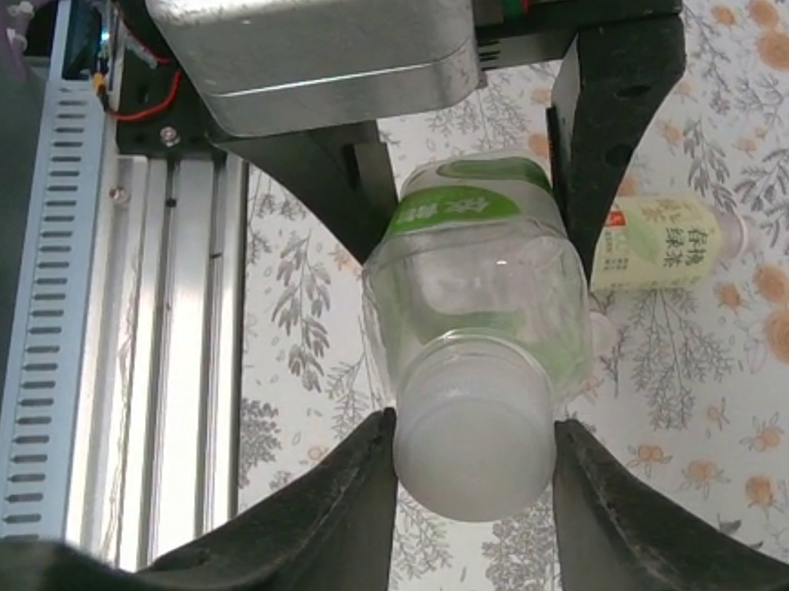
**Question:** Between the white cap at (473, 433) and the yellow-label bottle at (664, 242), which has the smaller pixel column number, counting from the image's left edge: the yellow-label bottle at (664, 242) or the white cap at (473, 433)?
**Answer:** the white cap

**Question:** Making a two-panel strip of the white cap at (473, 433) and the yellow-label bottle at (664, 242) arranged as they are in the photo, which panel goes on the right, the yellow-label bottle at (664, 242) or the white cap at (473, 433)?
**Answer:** the yellow-label bottle

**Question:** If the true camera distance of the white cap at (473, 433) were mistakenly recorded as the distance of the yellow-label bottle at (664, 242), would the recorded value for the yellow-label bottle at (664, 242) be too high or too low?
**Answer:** too low

